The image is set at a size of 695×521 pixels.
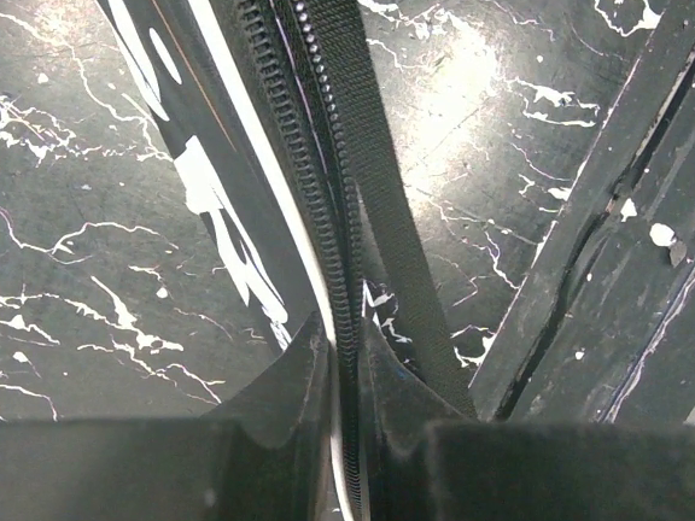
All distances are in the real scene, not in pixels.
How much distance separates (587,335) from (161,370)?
26.8cm

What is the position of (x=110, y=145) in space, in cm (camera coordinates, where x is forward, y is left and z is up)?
(27.7, 12.5, 6.1)

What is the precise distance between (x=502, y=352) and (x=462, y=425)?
0.32m

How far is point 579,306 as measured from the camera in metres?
0.33

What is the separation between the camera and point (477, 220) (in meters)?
0.31

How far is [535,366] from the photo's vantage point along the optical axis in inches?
13.38

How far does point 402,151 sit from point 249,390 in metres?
0.22

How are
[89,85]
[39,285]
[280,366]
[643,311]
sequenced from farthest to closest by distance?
[643,311] > [39,285] > [89,85] > [280,366]

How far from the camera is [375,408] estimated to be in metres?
0.08

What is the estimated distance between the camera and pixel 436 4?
27.6cm

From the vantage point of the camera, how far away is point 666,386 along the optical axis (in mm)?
347

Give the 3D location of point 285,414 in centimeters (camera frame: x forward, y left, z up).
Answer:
(7.9, 0.9, -2.3)

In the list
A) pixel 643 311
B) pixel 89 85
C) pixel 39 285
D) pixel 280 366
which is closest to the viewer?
pixel 280 366

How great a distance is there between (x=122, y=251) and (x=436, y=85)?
19.6 cm

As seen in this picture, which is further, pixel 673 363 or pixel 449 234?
pixel 673 363

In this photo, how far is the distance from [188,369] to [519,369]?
20.9 centimetres

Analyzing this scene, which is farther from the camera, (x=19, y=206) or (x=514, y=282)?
(x=514, y=282)

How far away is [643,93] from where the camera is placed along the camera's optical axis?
301 millimetres

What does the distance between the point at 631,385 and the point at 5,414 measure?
39.3 cm

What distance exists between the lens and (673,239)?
0.32 meters

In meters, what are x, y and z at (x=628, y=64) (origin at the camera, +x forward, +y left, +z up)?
(0.294, -0.159, 0.111)

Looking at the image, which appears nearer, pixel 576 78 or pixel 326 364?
pixel 326 364

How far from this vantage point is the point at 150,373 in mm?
309
